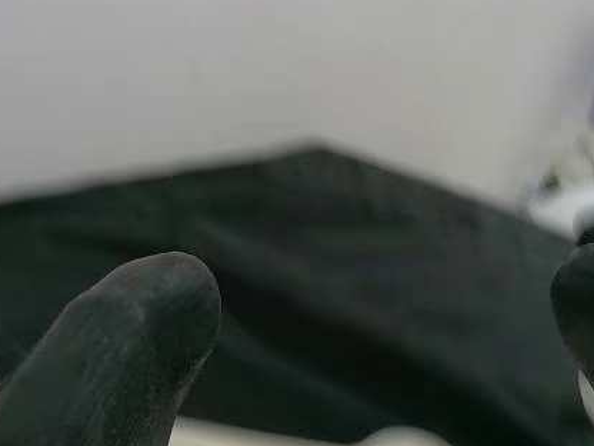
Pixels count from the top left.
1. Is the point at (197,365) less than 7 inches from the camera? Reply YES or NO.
YES
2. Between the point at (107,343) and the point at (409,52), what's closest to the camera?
the point at (107,343)
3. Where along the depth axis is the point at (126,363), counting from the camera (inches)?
2.7 inches
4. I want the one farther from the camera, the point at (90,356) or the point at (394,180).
the point at (394,180)
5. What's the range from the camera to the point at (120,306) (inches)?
3.0 inches
